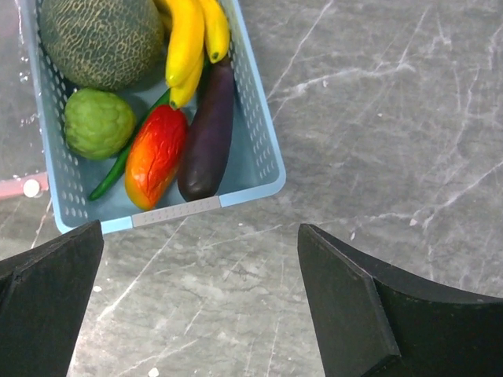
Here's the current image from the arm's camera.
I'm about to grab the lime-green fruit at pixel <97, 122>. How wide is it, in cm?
roughly 6.7 centimetres
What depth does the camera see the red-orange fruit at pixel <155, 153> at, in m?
roughly 0.347 metres
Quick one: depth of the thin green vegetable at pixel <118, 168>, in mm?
roughly 373 millimetres
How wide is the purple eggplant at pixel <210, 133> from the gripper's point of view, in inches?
roughly 1.7 inches
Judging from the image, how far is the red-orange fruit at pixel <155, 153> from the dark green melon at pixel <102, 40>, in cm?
roughly 11.4 centimetres
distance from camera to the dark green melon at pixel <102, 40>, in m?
roughly 0.305 metres
